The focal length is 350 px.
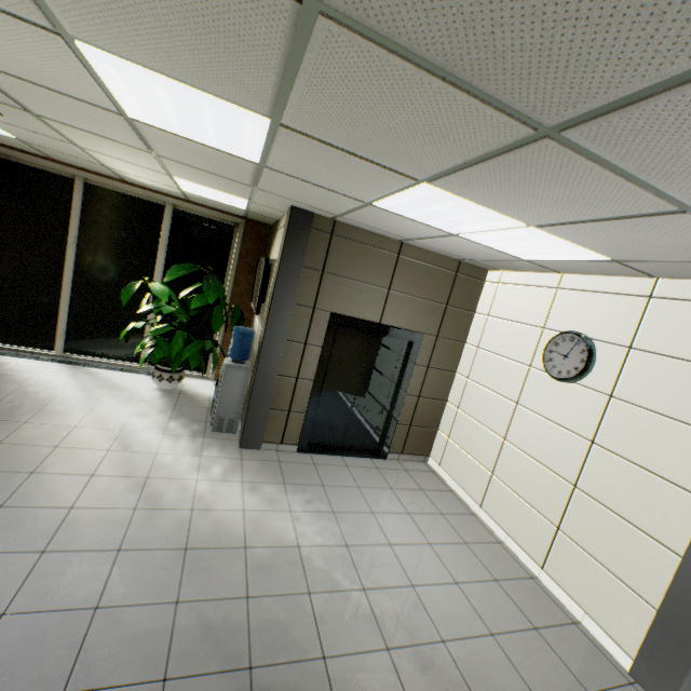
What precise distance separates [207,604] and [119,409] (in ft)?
11.3

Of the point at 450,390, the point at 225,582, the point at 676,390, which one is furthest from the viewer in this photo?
the point at 450,390

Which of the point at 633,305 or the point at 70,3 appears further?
the point at 633,305

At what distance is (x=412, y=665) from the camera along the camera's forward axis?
2494 mm

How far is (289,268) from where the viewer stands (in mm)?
4414

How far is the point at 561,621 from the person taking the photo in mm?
3240

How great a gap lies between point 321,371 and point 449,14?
416cm

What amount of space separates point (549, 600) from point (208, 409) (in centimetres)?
506

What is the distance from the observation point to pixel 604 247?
8.93ft

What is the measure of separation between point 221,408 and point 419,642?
356 centimetres

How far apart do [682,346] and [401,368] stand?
320 cm

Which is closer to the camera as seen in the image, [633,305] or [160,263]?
[633,305]

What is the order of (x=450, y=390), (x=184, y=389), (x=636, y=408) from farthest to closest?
(x=184, y=389) > (x=450, y=390) > (x=636, y=408)

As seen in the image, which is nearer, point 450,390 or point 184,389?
point 450,390

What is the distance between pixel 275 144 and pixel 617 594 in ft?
15.2

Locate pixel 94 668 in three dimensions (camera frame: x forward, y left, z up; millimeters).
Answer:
(2014, 1463, -1885)

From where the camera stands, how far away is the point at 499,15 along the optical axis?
3.06 feet

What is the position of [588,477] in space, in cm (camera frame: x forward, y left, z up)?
(346, -244, -133)

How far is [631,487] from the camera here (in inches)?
123

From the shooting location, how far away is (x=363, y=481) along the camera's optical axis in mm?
4762

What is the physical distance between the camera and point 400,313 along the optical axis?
5066mm

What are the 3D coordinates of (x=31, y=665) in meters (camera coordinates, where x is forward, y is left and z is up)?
(1.96, 1.78, -1.81)

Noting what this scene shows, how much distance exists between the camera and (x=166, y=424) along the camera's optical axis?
16.0 ft
